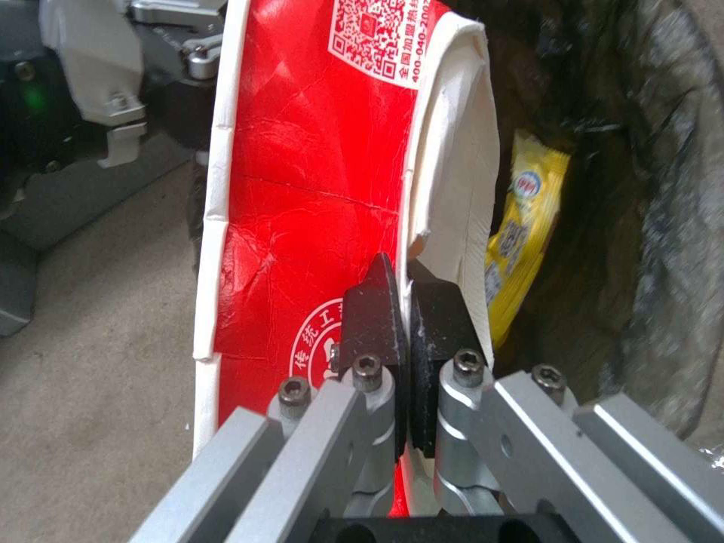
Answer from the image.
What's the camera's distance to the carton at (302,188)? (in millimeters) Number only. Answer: 133
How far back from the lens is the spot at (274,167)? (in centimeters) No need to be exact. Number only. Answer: 13
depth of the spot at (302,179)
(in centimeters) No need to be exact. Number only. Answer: 13
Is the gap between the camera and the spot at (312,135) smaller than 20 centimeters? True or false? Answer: True
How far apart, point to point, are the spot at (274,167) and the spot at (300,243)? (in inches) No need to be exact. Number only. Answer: 1
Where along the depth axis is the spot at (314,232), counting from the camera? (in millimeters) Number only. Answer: 133
